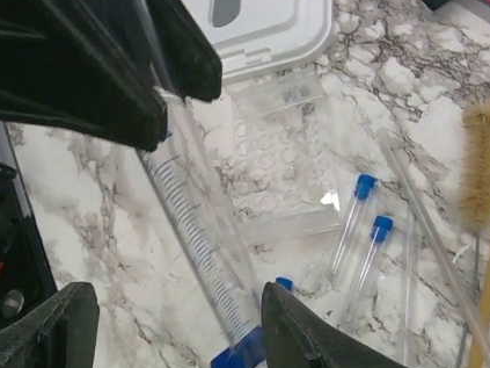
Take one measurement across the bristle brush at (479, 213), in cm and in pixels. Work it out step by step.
Physical size ≈ 13.3 cm
Endpoints: (476, 297), (484, 103)
Size in the image = √((484 - 476)² + (297 - 103)²) = 194 px
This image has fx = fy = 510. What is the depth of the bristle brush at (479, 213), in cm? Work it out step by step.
Depth = focal length · physical size / size in the image = 510 · 13.3 / 194 = 35.0 cm
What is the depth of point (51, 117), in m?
0.134
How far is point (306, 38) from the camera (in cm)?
45.4
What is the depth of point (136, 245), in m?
0.477
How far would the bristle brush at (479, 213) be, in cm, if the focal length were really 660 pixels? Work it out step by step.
Depth = focal length · physical size / size in the image = 660 · 13.3 / 194 = 45.2 cm
